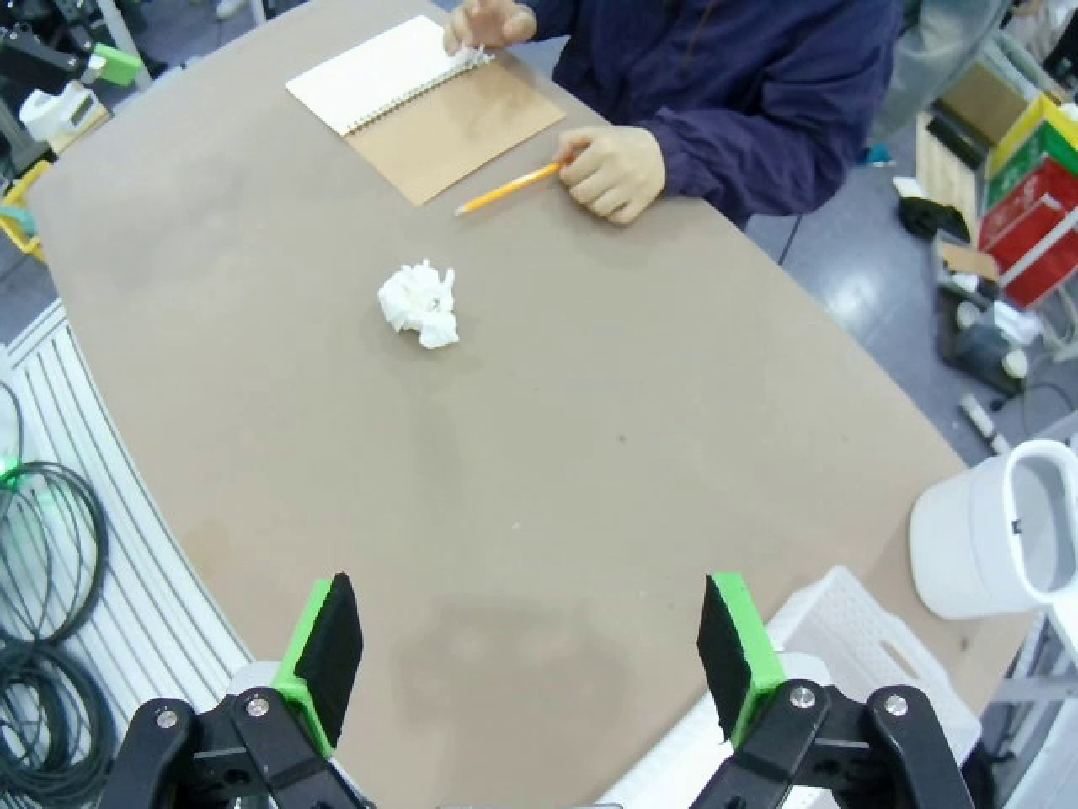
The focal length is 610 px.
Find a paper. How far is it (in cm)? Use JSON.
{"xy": [416, 302], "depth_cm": 50.3}
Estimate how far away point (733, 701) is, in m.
0.10
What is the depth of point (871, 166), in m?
1.85
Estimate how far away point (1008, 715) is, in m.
1.23
